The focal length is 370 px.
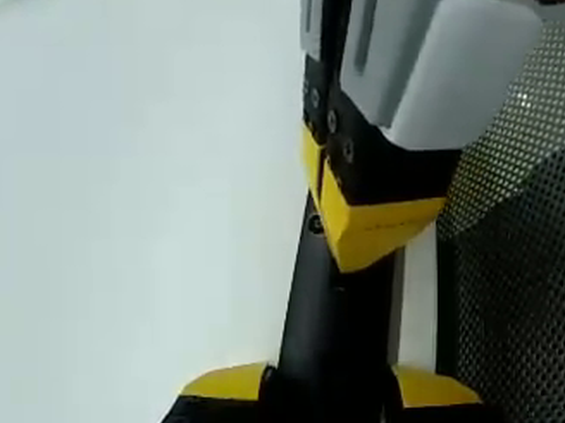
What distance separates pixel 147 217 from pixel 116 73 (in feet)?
0.45

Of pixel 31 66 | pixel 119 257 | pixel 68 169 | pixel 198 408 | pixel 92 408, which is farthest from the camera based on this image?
pixel 31 66

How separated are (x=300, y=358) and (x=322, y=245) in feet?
0.14

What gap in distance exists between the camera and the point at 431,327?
13.1 cm

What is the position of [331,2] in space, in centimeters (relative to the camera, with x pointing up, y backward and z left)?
(5.5, -8.4, -1.2)

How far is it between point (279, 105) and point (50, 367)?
0.609ft

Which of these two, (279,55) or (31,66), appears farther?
(31,66)

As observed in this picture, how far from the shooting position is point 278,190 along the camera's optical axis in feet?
0.56

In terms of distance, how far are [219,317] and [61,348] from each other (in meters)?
0.09

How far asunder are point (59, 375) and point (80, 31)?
30.8cm

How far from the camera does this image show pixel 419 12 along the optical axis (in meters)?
0.04

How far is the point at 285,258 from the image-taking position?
15.4cm

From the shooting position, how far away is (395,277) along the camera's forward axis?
0.467ft

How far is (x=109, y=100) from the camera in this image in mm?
223

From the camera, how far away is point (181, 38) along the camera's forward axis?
24.8 centimetres

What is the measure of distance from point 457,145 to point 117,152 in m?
0.19

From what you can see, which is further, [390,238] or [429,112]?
[390,238]

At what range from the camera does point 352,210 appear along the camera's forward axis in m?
0.08

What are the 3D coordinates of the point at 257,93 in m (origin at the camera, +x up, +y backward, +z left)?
(0.068, -0.205, 0.016)

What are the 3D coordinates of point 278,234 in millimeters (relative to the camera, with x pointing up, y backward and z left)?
(-10, -159, 2)

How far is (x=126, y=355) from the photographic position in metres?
0.14

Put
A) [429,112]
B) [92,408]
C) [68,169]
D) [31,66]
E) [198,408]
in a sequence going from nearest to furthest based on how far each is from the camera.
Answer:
[429,112], [198,408], [92,408], [68,169], [31,66]

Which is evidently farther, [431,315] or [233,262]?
[233,262]
